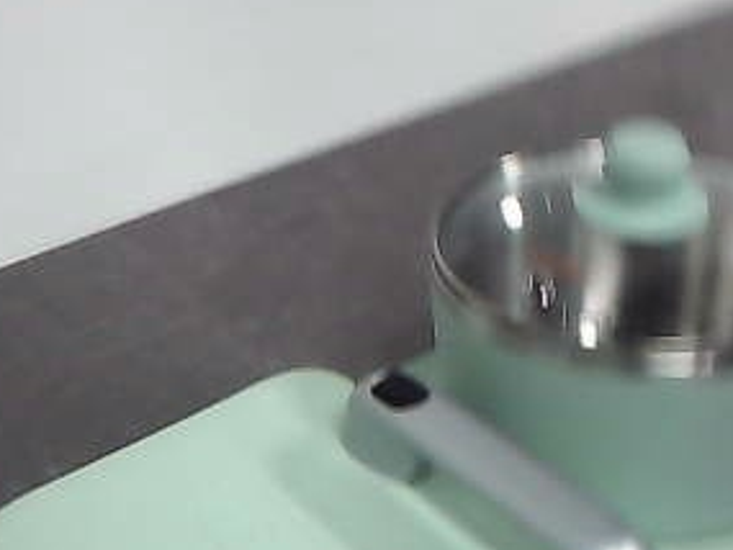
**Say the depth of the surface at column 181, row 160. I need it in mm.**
about 810 millimeters

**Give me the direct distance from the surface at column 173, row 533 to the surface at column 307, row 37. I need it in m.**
about 0.496 meters

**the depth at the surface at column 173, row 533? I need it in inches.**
about 16.3 inches

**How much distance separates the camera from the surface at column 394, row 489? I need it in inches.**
about 16.6 inches

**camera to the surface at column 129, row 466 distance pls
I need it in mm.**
about 447 millimeters

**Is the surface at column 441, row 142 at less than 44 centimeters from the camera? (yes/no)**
no

